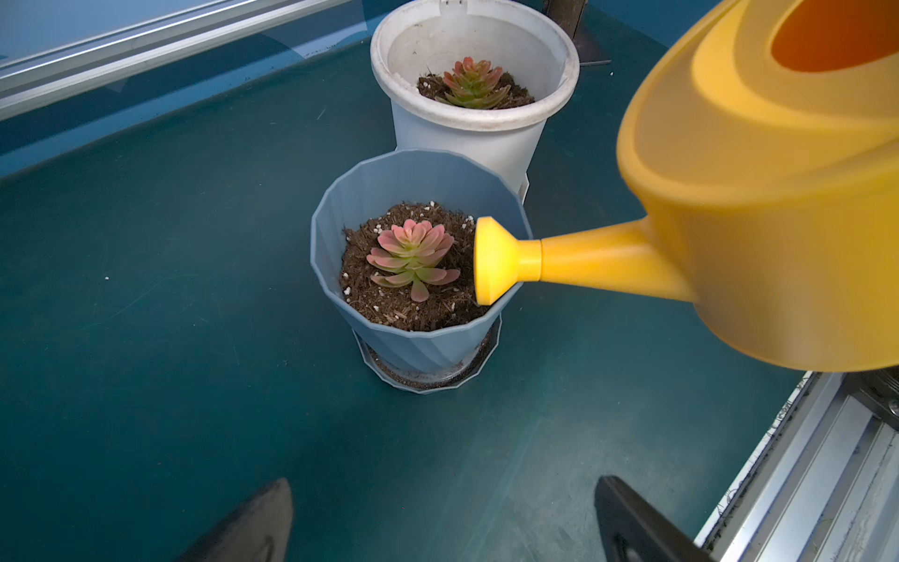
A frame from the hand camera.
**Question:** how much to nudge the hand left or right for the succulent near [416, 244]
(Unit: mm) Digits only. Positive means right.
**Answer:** -19

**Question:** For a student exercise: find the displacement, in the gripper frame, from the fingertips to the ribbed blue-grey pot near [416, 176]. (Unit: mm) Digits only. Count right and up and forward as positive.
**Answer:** [-21, 59, 192]

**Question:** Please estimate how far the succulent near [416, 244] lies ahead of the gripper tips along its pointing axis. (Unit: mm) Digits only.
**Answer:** 147

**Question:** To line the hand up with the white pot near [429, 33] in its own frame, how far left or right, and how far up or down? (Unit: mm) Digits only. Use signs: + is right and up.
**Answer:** [-13, 163]

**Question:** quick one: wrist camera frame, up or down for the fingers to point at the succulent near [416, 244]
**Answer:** up

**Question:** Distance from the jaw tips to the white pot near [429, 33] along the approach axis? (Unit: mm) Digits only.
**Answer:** 298

